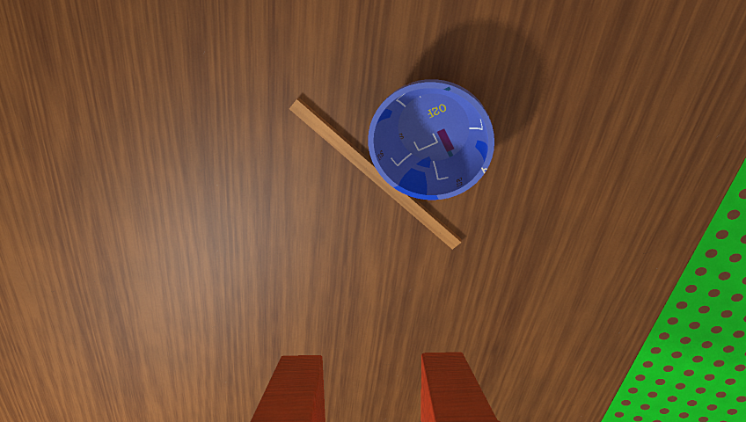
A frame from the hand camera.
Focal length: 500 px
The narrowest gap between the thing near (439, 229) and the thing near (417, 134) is 2.0 cm.
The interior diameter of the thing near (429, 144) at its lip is 7.8 cm.
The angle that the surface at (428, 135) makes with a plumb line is 90 degrees.
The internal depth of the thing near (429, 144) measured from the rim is 3.2 cm.
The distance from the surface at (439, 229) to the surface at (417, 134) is 8.3 cm.
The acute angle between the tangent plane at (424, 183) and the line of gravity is 17 degrees.
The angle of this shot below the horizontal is 58 degrees.
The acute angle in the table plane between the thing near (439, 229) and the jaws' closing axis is 41 degrees.
